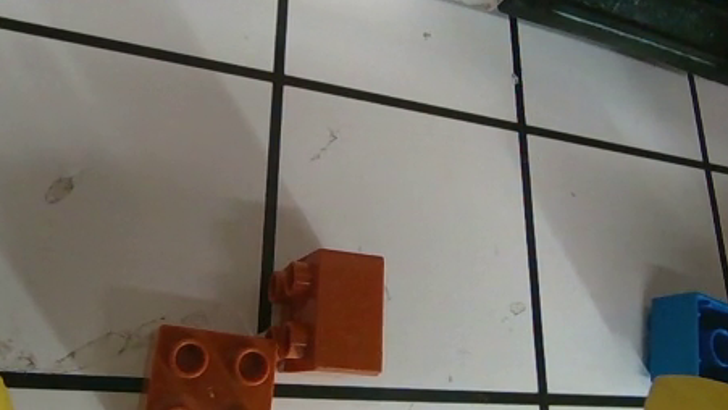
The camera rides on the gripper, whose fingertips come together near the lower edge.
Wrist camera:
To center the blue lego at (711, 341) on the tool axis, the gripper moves 5 inches right and 3 inches down.
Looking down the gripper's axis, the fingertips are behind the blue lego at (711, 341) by 4 inches.
